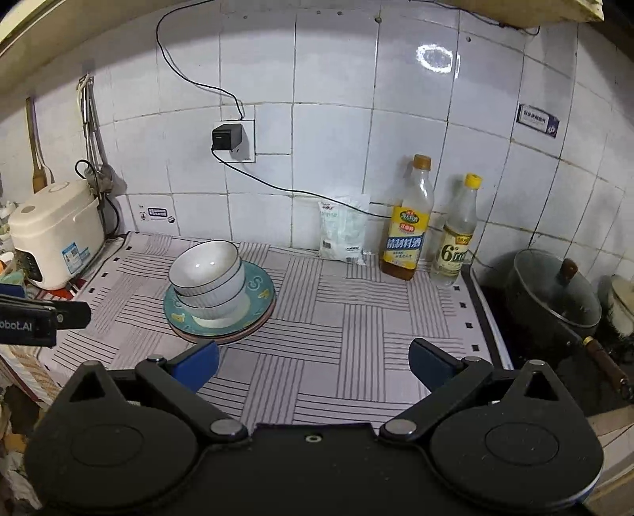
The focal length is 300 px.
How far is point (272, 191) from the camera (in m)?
0.632
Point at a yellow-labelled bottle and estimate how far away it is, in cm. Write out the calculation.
Pixel: (410, 217)
Edges: (392, 211), (428, 221)
Size in pixels = sqrt((428 - 392)^2 + (221 - 211)^2) = 37 px
Real size ≈ 7.3 cm
Distance = focal length * real size / size in pixels = 300 * 7.3 / 37 = 59.2 cm
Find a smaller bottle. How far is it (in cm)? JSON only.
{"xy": [459, 228], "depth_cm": 53.7}
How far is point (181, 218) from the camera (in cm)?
69.9
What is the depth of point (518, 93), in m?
0.407
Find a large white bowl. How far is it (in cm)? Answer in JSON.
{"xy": [205, 266], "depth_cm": 48.1}
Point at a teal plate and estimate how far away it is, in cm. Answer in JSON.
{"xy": [260, 291], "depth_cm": 53.3}
